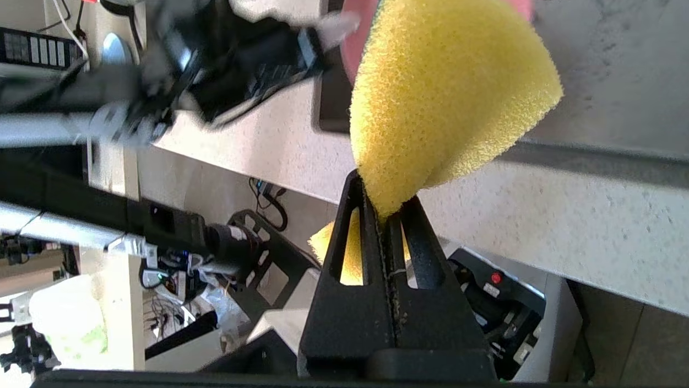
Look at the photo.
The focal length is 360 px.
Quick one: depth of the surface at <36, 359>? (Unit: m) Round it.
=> 1.8 metres
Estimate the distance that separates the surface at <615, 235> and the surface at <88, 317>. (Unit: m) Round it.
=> 1.7 metres
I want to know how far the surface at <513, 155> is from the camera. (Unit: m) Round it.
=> 0.4 metres
